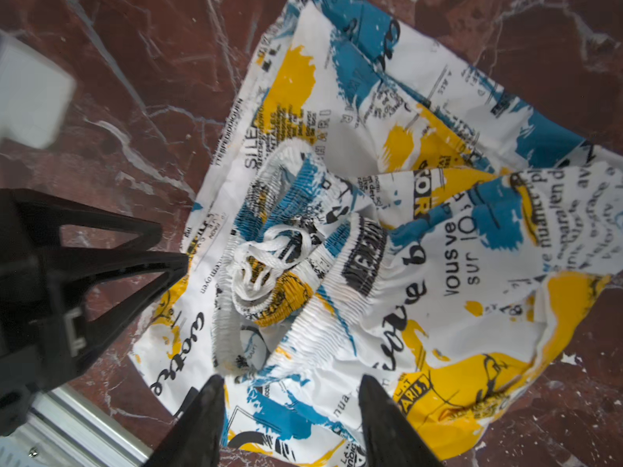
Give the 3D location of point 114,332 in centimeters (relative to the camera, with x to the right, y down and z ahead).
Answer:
(-11.1, 5.2, 14.0)

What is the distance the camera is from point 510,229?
133 millimetres

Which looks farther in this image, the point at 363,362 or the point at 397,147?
the point at 397,147

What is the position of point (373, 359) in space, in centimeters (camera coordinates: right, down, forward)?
(3.1, 6.2, 14.1)

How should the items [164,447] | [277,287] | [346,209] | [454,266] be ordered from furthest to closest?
[277,287]
[346,209]
[454,266]
[164,447]

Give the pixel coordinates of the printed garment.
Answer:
(431, 251)

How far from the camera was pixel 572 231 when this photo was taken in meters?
0.130

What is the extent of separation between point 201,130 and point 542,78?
26.0 cm

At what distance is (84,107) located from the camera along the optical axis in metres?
0.215

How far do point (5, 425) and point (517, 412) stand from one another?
33.9 cm

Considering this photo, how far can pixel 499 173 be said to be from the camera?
0.207 meters

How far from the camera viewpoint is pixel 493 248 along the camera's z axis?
13.5cm

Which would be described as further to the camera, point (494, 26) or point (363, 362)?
point (494, 26)

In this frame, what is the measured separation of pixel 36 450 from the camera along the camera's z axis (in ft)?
0.838

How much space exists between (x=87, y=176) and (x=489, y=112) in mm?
334

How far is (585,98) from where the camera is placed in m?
0.207

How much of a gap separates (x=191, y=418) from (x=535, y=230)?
15.5 centimetres

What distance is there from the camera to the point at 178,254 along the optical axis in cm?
16.8
